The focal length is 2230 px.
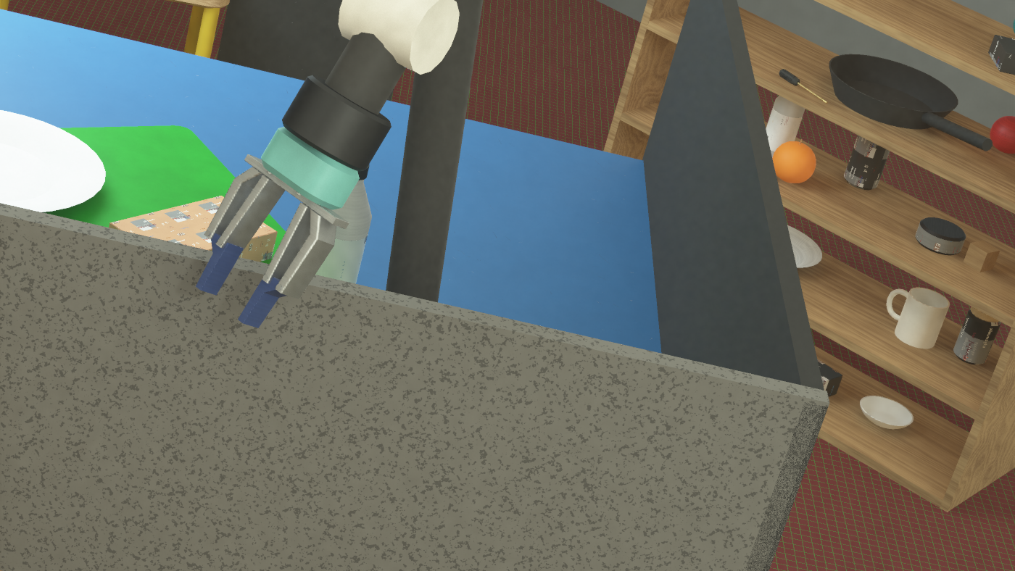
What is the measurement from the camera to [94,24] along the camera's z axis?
16.174 ft

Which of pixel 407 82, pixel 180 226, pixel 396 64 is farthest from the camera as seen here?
pixel 407 82

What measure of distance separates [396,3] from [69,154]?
1045mm

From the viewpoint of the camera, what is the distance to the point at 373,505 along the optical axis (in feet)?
6.15

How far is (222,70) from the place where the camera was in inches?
116.82

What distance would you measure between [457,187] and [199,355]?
3.420ft

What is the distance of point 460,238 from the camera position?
2694mm

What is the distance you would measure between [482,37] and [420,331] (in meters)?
3.71

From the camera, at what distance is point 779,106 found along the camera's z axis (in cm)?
411.0

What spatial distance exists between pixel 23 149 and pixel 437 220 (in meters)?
0.87

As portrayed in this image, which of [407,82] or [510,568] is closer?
[510,568]

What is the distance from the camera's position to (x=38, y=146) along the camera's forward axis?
2.61 meters

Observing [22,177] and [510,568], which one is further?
[22,177]

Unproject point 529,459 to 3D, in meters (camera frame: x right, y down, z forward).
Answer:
(0.018, 0.144, 1.852)

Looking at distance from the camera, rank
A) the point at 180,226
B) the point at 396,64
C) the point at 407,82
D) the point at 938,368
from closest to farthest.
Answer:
the point at 396,64, the point at 180,226, the point at 938,368, the point at 407,82

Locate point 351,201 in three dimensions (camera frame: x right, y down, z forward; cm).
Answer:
(-16.4, -8.9, 234.2)

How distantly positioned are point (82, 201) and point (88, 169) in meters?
0.10

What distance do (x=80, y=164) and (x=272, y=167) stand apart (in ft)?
3.14

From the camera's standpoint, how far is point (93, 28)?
4.91 meters

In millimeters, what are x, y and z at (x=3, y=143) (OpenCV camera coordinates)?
(-590, -166, 2605)

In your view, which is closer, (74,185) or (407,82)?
(74,185)

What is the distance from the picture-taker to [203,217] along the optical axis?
2495mm

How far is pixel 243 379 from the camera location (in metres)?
1.82
